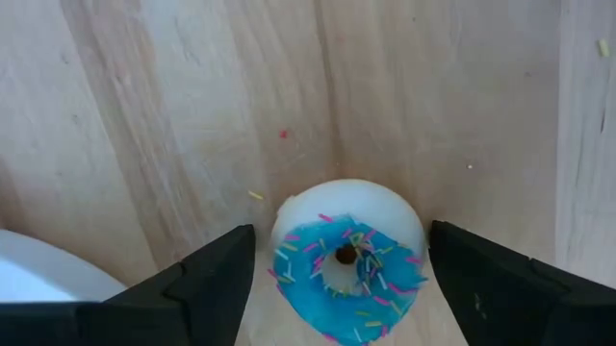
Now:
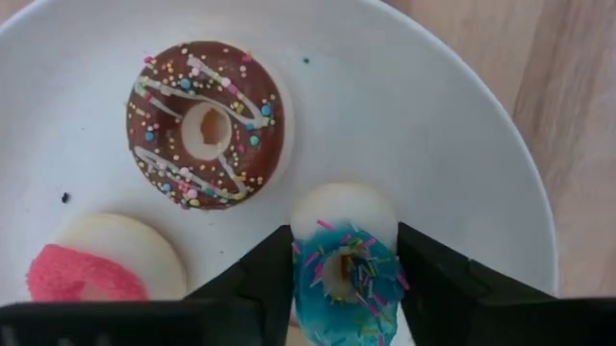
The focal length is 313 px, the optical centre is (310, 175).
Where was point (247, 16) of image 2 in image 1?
out of view
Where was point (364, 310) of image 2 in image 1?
moved
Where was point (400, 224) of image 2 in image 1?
on the gripper
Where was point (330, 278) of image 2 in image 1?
moved
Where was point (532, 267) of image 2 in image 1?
out of view
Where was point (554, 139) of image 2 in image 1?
[177, 249]
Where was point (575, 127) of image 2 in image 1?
[186, 235]
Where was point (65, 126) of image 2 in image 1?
out of view
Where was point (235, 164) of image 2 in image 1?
out of view
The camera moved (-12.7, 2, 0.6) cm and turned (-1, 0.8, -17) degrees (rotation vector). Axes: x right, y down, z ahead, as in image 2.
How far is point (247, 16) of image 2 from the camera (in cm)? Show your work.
In image 1: out of view, so can't triangulate
Depth ≈ 8.0 cm
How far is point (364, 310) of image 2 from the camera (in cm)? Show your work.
In image 1: it moved, so can't triangulate
Depth ≈ 8.3 cm
